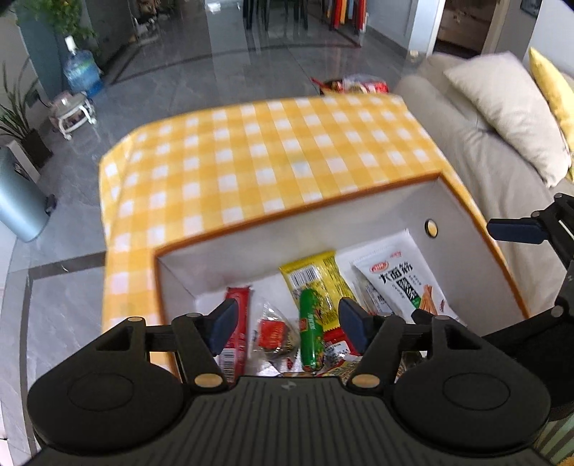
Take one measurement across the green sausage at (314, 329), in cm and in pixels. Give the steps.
Actual size ≈ 2.2 cm
Edge pixels: (300, 330), (323, 329)
Size in pixels = √((323 - 300)² + (330 - 329)²) = 23 px
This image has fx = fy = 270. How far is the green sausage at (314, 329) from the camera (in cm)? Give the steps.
Depth = focal length × actual size / size in pixels = 270 × 2.2 / 23 = 25.8 cm
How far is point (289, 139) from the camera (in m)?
0.436
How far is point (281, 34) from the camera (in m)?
1.913
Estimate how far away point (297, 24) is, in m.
2.128
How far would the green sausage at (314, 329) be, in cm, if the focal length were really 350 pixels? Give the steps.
Depth = focal length × actual size / size in pixels = 350 × 2.2 / 23 = 33.5 cm
